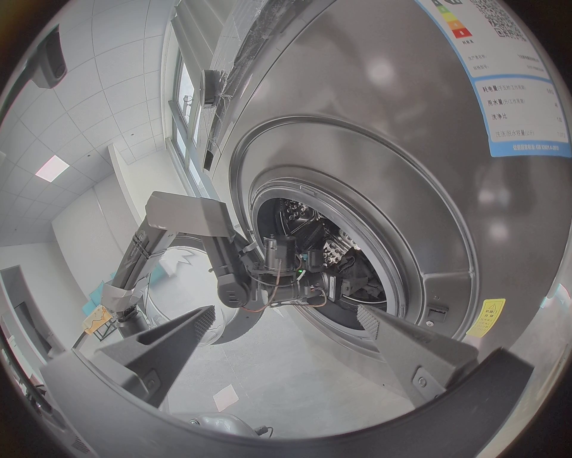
Estimate depth: pixel (380, 209). Give it in centimeters. Tell me briefly.
The estimated depth of pixel (380, 209) from the camera is 10.7 centimeters.

What is the true 3D distance from pixel (301, 107) to pixel (252, 283)? Give it in centimeters. Tell me briefly.
From pixel (301, 107) to pixel (252, 283) it is 26.1 centimeters.

Give me the range from the camera to pixel (252, 283). Give it in centimeters. Tell me briefly.
The distance from the camera to pixel (252, 283) is 26.3 centimeters.

Which is nearer to the camera, would you say: pixel (408, 151) or pixel (186, 135)? Tell me briefly.
Out of pixel (408, 151) and pixel (186, 135), closest to the camera is pixel (408, 151).

Pick the nearer of pixel (168, 169) and pixel (301, 107). Tell me briefly.
Looking at pixel (168, 169) and pixel (301, 107), the camera sits closer to pixel (301, 107).

How far is pixel (215, 293) from where the picture was taken? Give it in centimeters. Tell me briefly.
Along the camera's viewing axis, pixel (215, 293) is 38.8 centimeters out.

